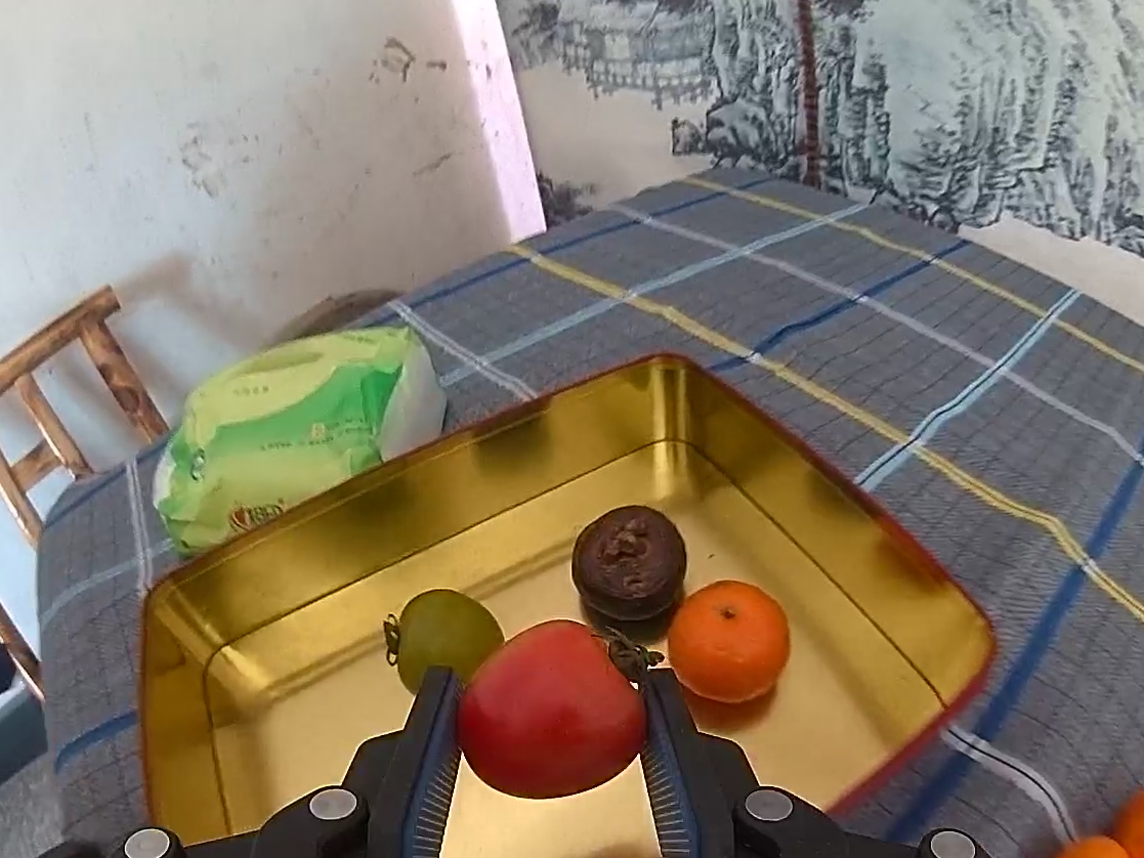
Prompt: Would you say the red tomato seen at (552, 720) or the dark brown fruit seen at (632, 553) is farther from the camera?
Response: dark brown fruit

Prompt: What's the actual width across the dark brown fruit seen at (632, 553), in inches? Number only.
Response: 1.5

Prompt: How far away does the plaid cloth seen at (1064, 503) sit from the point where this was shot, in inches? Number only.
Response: 8.5

